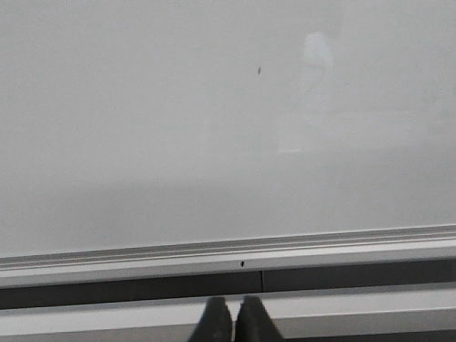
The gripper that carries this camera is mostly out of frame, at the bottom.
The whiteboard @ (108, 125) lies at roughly 8.9 in from the camera.
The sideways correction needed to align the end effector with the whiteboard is 2.4 in to the left.
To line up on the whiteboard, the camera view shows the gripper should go up.
